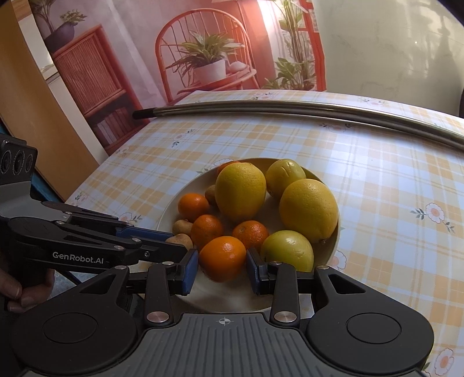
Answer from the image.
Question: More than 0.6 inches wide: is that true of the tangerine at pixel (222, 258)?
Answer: yes

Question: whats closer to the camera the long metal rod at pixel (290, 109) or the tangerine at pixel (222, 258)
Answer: the tangerine

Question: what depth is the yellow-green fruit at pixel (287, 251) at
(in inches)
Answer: around 6.1 inches

